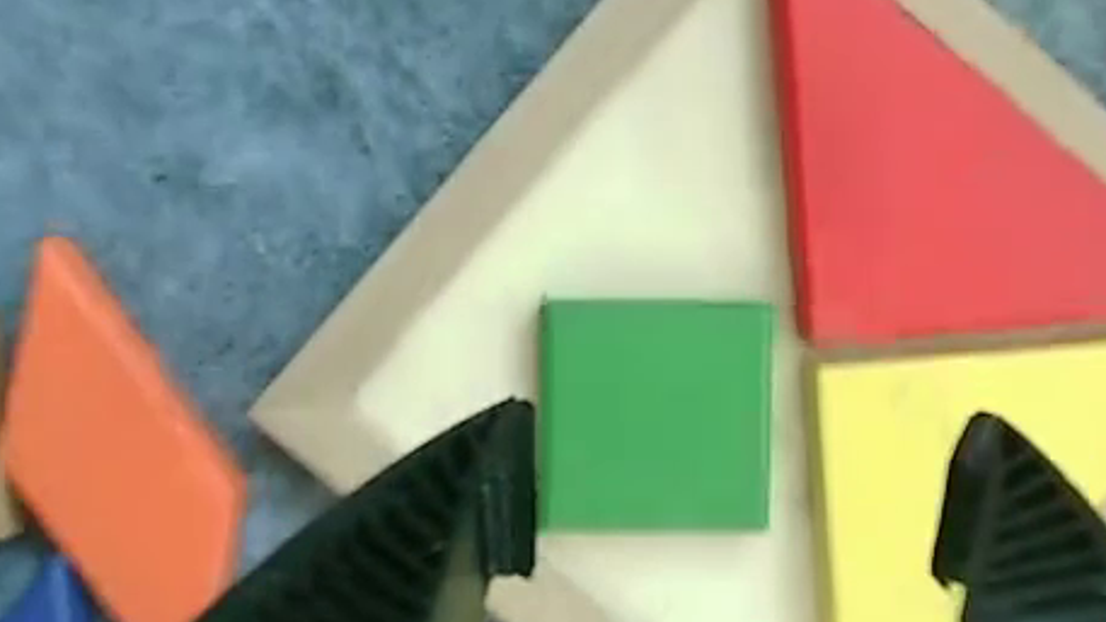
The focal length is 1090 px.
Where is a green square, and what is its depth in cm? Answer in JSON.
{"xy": [652, 415], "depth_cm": 16.3}
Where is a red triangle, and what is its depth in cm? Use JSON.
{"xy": [916, 168], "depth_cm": 16.6}
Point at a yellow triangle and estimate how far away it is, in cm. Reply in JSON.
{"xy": [889, 482], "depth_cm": 16.6}
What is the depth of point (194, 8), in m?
0.170
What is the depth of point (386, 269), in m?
0.164
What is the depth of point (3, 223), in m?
0.169
